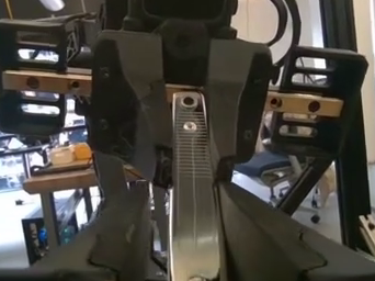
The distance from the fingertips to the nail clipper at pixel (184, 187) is 7 mm.
